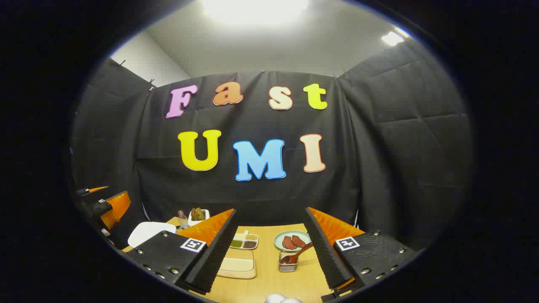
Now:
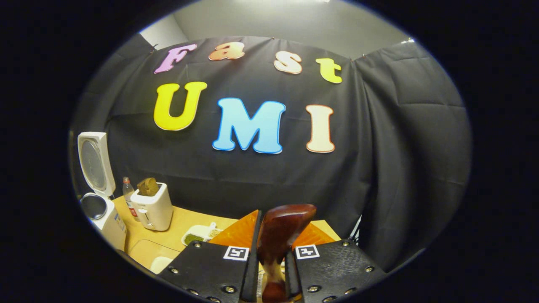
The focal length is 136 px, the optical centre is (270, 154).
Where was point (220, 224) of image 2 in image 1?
[251, 230]
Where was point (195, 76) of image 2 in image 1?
[208, 123]
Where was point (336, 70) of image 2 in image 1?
[321, 95]
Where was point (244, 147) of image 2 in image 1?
[258, 176]
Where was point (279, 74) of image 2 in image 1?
[275, 112]
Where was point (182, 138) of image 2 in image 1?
[210, 174]
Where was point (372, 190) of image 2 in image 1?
[360, 194]
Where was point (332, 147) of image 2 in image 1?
[324, 166]
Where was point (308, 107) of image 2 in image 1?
[301, 138]
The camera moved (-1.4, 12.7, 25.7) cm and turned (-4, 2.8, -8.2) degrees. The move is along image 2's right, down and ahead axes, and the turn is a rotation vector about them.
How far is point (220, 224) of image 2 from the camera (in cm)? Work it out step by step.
In image 1: (251, 230)
Lens distortion: too large to triangulate
Depth: about 46.7 cm
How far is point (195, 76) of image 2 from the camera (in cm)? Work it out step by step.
In image 1: (208, 123)
Lens distortion: too large to triangulate
Depth: about 56.0 cm
